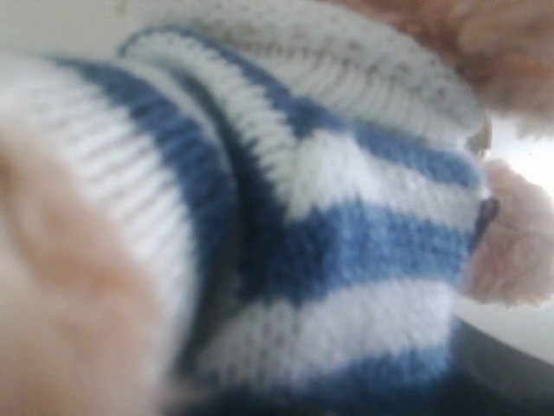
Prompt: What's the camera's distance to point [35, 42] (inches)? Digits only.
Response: 8.9

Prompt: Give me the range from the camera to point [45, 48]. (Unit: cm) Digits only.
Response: 22.9

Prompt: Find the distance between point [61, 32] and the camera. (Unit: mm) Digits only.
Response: 234

